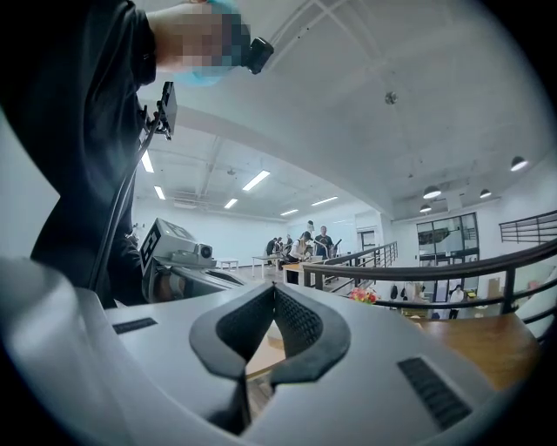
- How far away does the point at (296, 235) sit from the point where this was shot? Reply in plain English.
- The range from the camera to the point at (296, 235) is 703.7 centimeters.
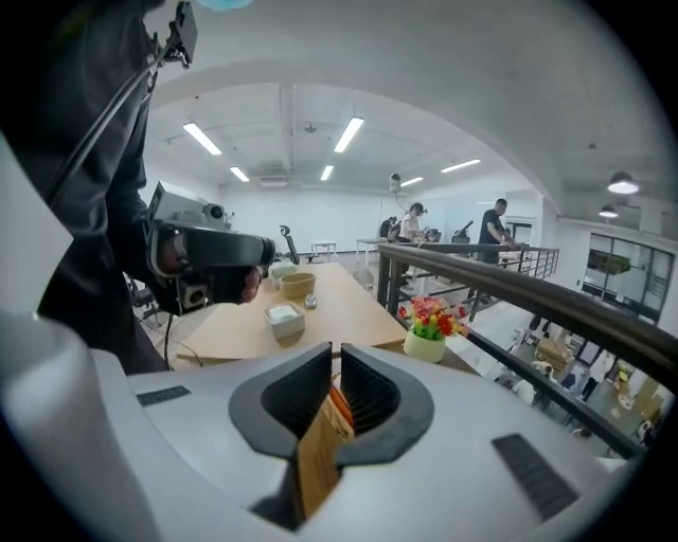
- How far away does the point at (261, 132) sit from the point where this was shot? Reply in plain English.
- The range from the camera to the point at (261, 132) is 293.3 centimeters.
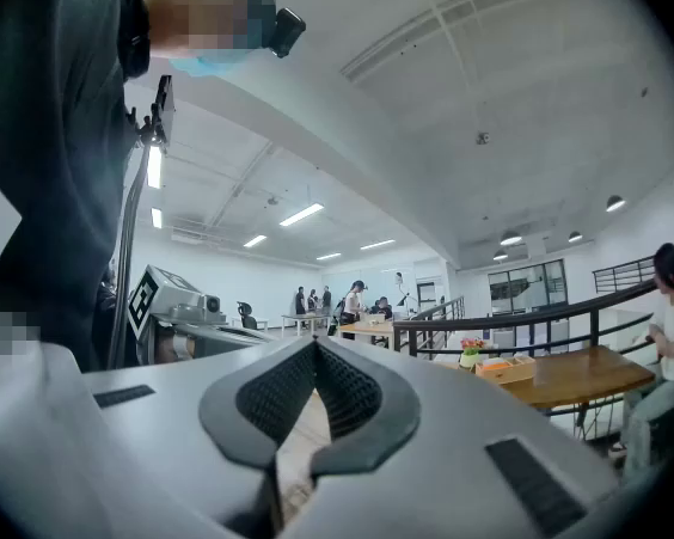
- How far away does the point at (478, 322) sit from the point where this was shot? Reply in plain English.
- The range from the camera to the point at (478, 322) is 116.6 centimeters.
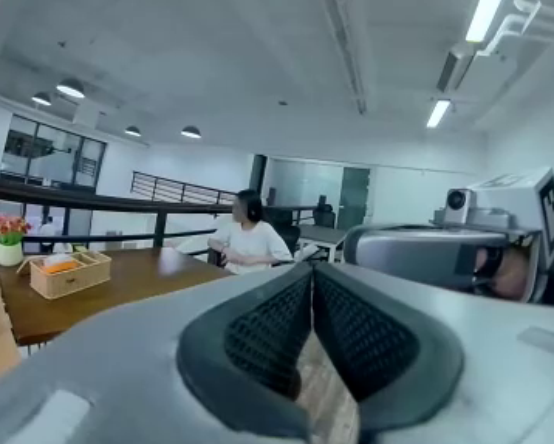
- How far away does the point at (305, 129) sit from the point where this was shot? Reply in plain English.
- The range from the camera to the point at (305, 129) is 573.6 centimeters.
